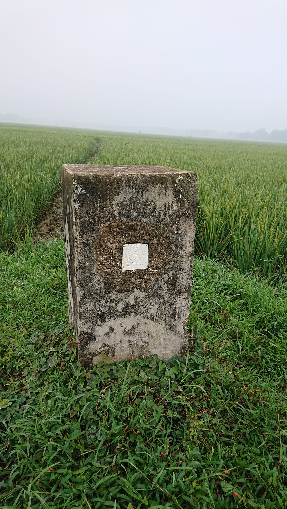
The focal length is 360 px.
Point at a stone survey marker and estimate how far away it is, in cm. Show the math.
Location: (129, 259)
Edge pixels: (127, 166), (130, 358)
Size in the image = sqrt((130 - 127)^2 + (358 - 166)^2) = 192 px
Actual size ≈ 72.0 cm
Distance from the camera = focal length * actual size / size in the image = 360 * 72.0 / 192 = 135.0 cm
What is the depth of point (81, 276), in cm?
128.2
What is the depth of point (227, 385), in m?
1.434
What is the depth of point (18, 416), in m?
1.274
